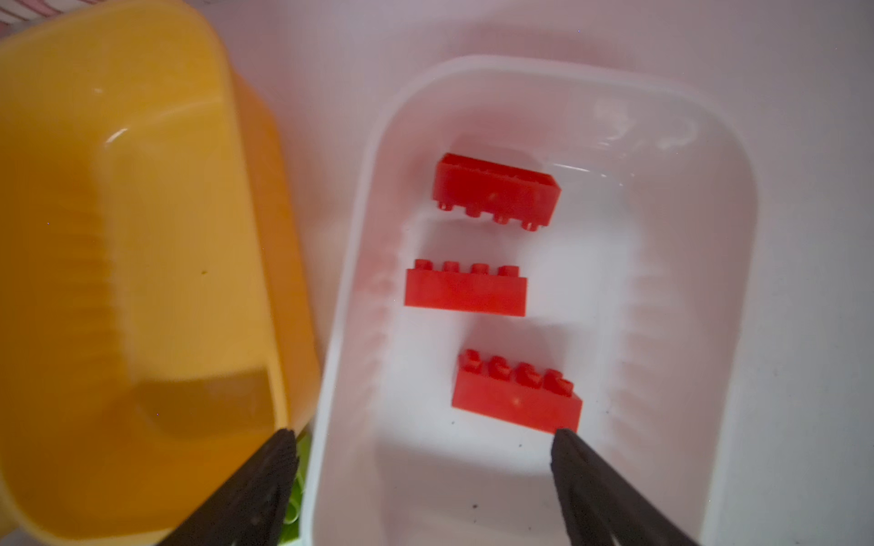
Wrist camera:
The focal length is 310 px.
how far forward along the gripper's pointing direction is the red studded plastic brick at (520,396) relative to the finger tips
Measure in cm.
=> 5.2 cm
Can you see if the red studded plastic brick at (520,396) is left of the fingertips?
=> Nope
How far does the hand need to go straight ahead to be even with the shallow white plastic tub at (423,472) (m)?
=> 0.057 m
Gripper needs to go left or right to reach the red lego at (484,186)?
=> Right
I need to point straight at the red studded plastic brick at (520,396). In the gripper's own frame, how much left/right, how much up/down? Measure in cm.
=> Right 5.4 cm, then down 3.9 cm
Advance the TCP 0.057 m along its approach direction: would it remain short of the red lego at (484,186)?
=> Yep
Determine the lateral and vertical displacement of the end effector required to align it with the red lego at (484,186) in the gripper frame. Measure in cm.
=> Right 3.6 cm, then up 5.2 cm
